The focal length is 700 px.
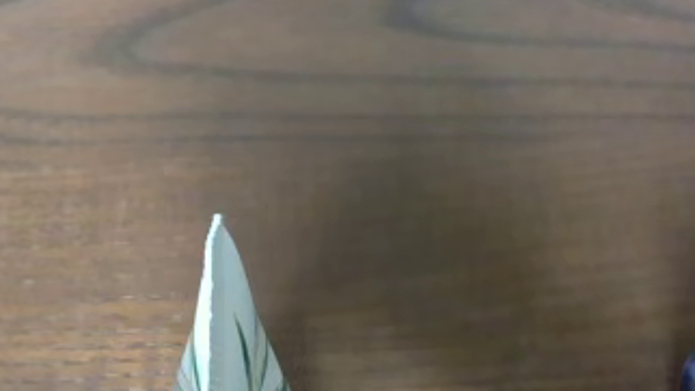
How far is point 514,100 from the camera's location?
0.32 m

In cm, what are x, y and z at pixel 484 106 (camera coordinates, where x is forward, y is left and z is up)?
(32.2, -5.8, 3.8)

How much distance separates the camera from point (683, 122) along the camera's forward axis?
330 millimetres

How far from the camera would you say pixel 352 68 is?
32.1cm

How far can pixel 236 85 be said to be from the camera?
0.31 meters

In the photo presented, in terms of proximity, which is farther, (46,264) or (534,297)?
(534,297)

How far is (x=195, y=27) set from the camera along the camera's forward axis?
0.32 meters

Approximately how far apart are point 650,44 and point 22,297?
0.30 metres

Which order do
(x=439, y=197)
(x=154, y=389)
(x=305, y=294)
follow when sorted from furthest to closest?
(x=439, y=197) > (x=305, y=294) > (x=154, y=389)

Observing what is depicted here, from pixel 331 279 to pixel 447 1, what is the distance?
0.476ft

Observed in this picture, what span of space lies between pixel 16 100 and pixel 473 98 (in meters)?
0.20

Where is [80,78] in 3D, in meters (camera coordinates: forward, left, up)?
(0.304, 0.120, 0.053)

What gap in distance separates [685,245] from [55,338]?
25.7 centimetres

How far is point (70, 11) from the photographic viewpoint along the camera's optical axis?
1.036ft

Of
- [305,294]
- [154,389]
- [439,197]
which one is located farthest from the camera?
[439,197]

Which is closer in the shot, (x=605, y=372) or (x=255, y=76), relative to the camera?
(x=605, y=372)

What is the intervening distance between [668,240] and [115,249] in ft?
0.74

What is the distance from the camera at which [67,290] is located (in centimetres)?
26.9

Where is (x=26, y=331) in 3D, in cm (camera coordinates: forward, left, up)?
(26.0, 12.7, -5.4)

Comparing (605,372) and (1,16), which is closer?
(605,372)

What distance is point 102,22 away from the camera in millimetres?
315

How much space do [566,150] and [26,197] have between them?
231 millimetres

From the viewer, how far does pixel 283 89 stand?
0.31 m
